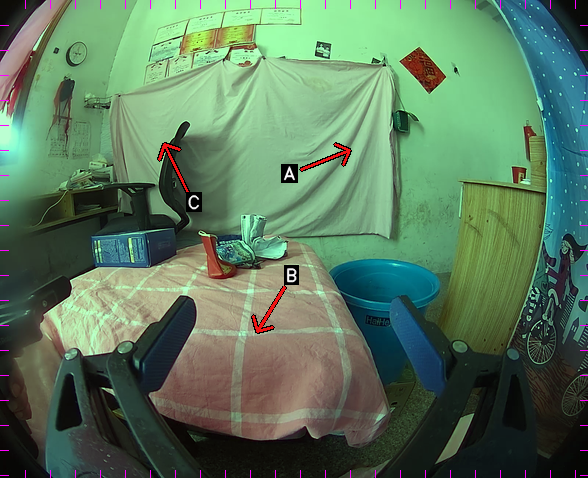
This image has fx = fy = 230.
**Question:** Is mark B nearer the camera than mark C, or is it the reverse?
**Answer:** mark B

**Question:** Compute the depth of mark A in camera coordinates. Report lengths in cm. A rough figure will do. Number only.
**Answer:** 126

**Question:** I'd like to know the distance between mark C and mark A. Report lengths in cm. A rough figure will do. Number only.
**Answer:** 117

